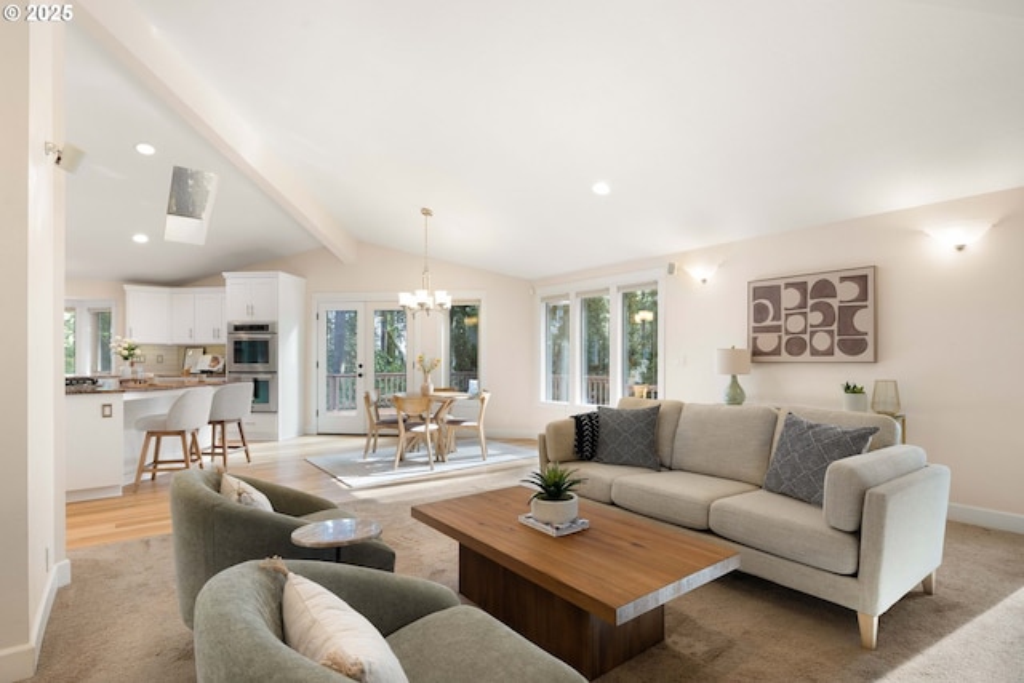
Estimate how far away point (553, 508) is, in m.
2.36
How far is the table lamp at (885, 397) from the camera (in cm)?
397.1
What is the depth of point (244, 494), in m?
2.16
